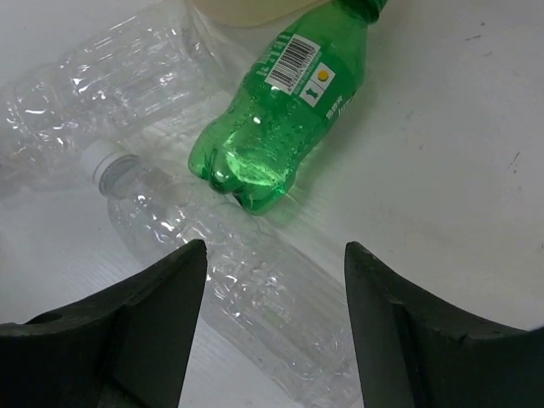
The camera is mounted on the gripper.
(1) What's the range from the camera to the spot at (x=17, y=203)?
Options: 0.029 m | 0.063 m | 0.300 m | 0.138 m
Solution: 0.300 m
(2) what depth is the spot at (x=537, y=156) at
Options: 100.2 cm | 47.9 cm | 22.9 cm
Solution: 22.9 cm
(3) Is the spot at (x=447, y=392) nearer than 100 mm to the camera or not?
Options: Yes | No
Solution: Yes
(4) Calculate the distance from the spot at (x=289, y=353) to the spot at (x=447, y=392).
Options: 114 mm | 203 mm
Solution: 203 mm
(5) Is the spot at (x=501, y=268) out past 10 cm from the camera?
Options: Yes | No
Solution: Yes
